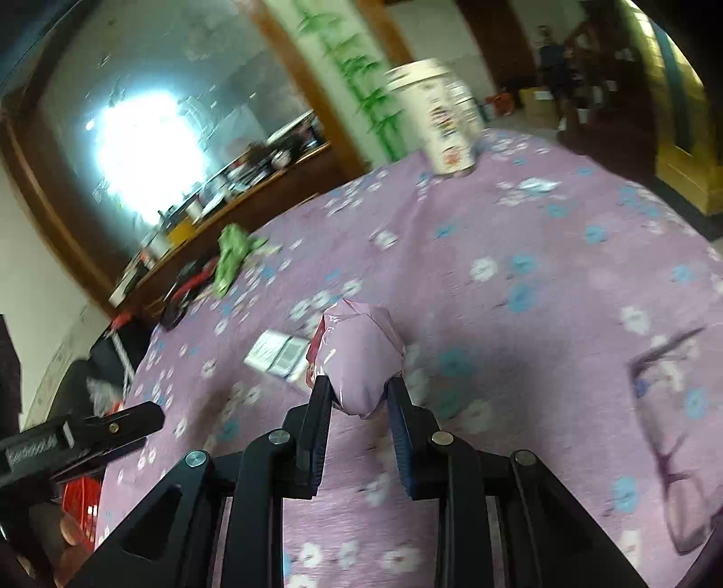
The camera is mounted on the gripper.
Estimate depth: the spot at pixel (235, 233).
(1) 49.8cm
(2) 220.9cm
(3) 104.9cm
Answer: (1) 49.8cm
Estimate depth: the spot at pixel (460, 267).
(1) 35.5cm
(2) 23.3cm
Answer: (2) 23.3cm
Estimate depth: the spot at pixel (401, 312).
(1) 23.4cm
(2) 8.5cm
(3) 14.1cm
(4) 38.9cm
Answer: (1) 23.4cm
